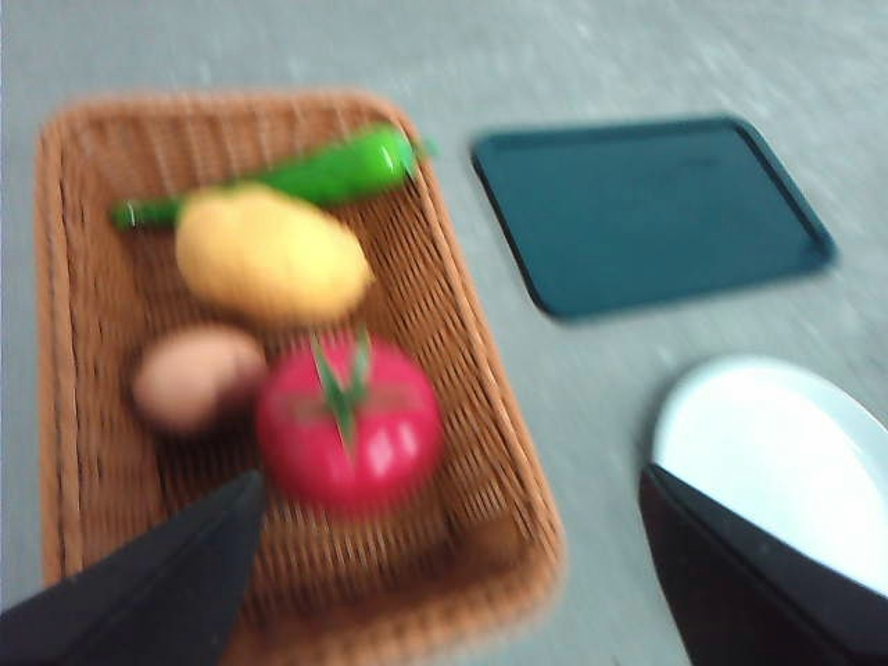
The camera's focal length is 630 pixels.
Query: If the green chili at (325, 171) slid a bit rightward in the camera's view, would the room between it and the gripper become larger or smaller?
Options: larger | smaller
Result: smaller
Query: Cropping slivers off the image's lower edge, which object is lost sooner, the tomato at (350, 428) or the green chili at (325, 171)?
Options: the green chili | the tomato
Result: the tomato
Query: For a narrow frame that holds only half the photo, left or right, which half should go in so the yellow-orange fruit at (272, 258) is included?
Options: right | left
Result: left
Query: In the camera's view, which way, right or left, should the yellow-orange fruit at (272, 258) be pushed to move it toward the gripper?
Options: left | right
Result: right
